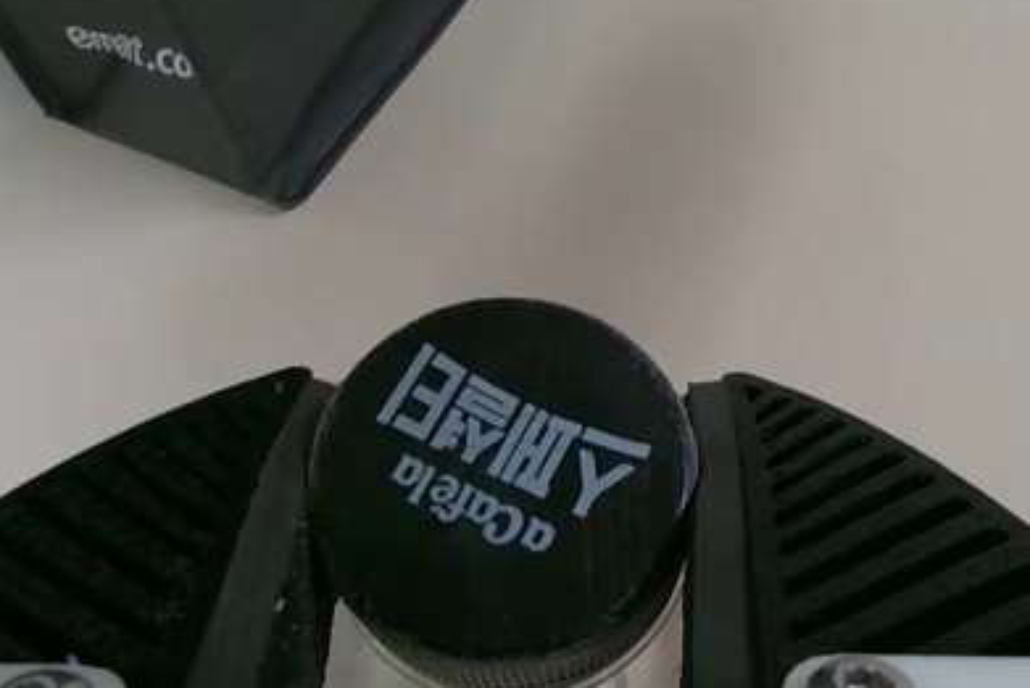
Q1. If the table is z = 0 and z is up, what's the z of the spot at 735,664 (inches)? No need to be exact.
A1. 9 inches

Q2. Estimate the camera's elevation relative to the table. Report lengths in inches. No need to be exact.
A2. 12 inches

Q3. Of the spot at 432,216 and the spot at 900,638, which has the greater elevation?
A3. The spot at 900,638

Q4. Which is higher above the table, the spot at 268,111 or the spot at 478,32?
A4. The spot at 268,111

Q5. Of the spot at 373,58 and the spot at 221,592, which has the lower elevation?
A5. The spot at 373,58

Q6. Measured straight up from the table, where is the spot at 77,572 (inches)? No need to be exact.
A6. 9 inches

